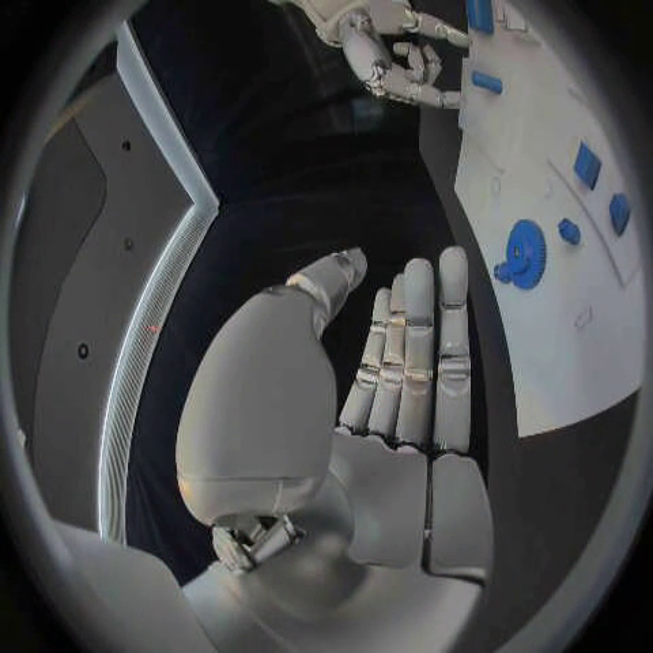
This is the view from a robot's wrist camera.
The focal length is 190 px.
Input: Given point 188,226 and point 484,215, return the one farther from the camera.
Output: Point 188,226, by depth.
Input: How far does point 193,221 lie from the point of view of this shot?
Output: Roughly 129.5cm from the viewpoint.
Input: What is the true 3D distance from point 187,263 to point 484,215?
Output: Around 176.5cm, point to point.
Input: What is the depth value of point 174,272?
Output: Close to 114.8cm.
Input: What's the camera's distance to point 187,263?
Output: It's 122.7cm away.
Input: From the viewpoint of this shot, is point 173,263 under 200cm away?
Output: Yes.
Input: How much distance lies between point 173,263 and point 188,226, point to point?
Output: Close to 31.6cm.
